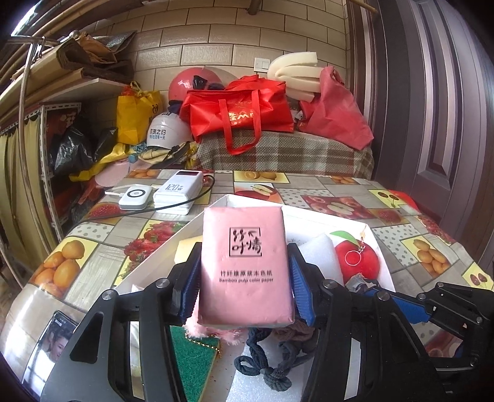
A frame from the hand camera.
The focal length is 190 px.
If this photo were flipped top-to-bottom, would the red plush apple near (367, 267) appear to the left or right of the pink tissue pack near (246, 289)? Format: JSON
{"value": "right"}

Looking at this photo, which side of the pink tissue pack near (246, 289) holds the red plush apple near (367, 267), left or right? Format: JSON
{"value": "right"}

